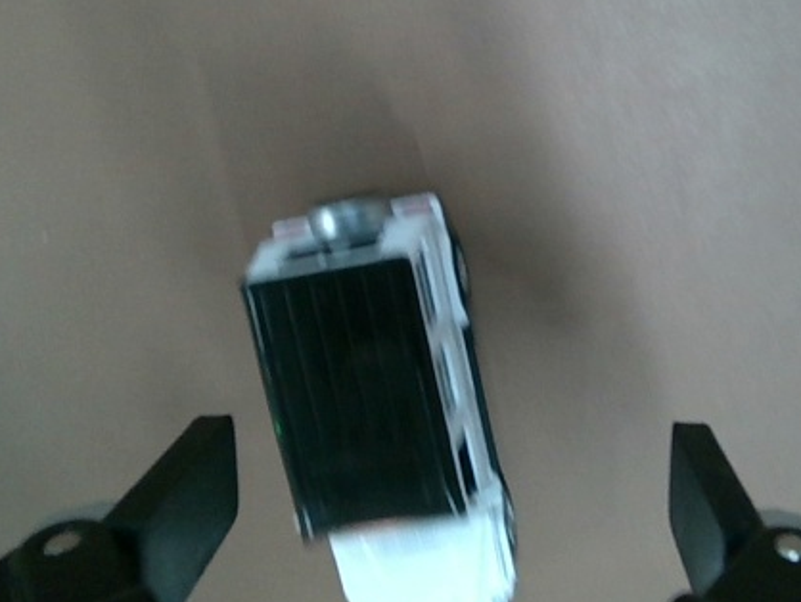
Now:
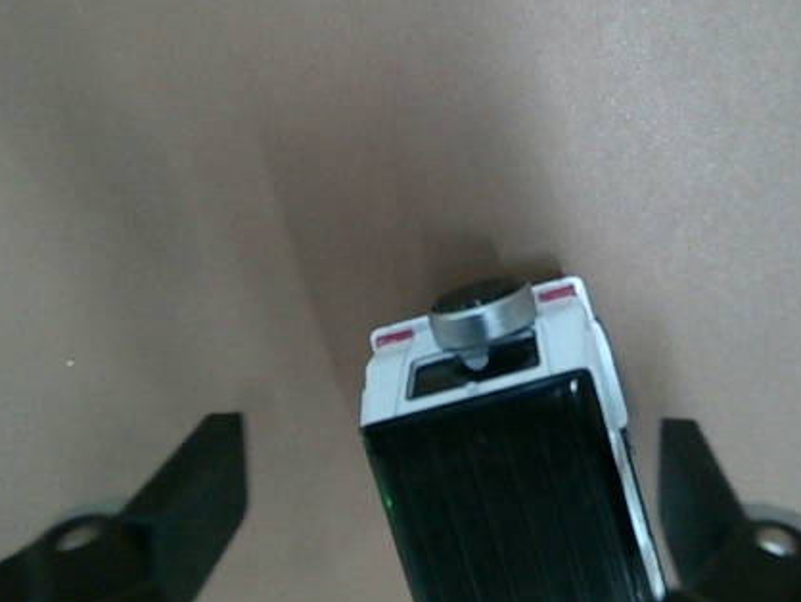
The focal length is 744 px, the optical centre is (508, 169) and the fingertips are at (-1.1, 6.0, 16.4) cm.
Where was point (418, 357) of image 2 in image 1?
[297, 242]
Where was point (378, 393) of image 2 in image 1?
[262, 265]
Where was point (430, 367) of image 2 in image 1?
[302, 249]
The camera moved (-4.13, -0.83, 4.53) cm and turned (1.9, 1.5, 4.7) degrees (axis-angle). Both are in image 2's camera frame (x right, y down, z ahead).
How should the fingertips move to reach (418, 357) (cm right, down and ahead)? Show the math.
Same point in image 1: (297, 242)
Lens distortion: small
Corrected for the turn = (297, 242) rotated by (-1.9, -1.5, -4.7) degrees = (283, 286)
Parallax in x = 283 - 418 = -135 px
Pixels from centre = 283 - 508 = -225 px
Depth = (focal length * move right - pixels from centre * move ahead) / parallax = (744 * (-4.13) - (-225) * 4.53) / (-135) = (-3072.72 - (-1019.25)) / (-135) = -2053.47 / (-135) = 15.2 cm
Right of the camera = (x - centre x) * depth / focal length = (418 - 508) * 15.2 / 744 = -1.8 cm
Down from the camera = (y - centre y) * depth / focal length = (357 - 169) * 15.2 / 744 = 3.8 cm
Offset = (right, down, depth) - fingertips = (-1.8, 3.8, 15.2) - (-1.1, 6.0, 16.4) = (-0.7, -2.2, -1.2) cm
Between the fingers? no
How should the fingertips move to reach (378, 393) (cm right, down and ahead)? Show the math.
Same point in image 1: (262, 265)
Lens distortion: small
Corrected for the turn = (262, 265) rotated by (-1.9, -1.5, -4.7) degrees = (249, 312)
Parallax in x = 249 - 378 = -129 px
Pixels from centre = 249 - 508 = -259 px
Depth = (focal length * move right - pixels from centre * move ahead) / parallax = (744 * (-4.13) - (-259) * 4.53) / (-129) = (-3072.72 - (-1173.27)) / (-129) = -1899.45 / (-129) = 14.7 cm
Right of the camera = (x - centre x) * depth / focal length = (378 - 508) * 14.7 / 744 = -2.6 cm
Down from the camera = (y - centre y) * depth / focal length = (393 - 169) * 14.7 / 744 = 4.4 cm
Offset = (right, down, depth) - fingertips = (-2.6, 4.4, 14.7) - (-1.1, 6.0, 16.4) = (-1.5, -1.6, -1.7) cm
Between the fingers? maybe
